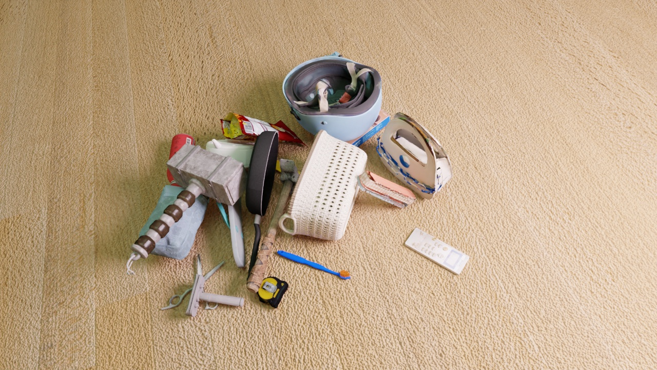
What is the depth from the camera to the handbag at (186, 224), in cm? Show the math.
Opposite edges: (181, 187), (155, 254)
Physical size across the line of sight: about 17.0 cm
Size in the image = sqrt((181 - 155)^2 + (254 - 187)^2) = 72 px
Focal length: about 470 px
Distance = focal length * physical size / size in the image = 470 * 17.0 / 72 = 111.0 cm
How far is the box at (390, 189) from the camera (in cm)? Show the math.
Opposite edges: (358, 177), (413, 202)
Physical size across the line of sight: about 13.6 cm
Size in the image = sqrt((413 - 358)^2 + (202 - 177)^2) = 60 px
Distance = focal length * physical size / size in the image = 470 * 13.6 / 60 = 106.5 cm
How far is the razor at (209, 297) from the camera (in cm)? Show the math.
Opposite edges: (188, 303), (244, 303)
Physical size across the line of sight: about 12.2 cm
Size in the image = 244 - 188 = 56 px
Distance = focal length * physical size / size in the image = 470 * 12.2 / 56 = 102.4 cm
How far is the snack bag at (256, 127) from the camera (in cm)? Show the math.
Opposite edges: (221, 129), (299, 137)
Physical size across the line of sight: about 20.2 cm
Size in the image = sqrt((299 - 221)^2 + (137 - 129)^2) = 78 px
Distance = focal length * physical size / size in the image = 470 * 20.2 / 78 = 121.7 cm
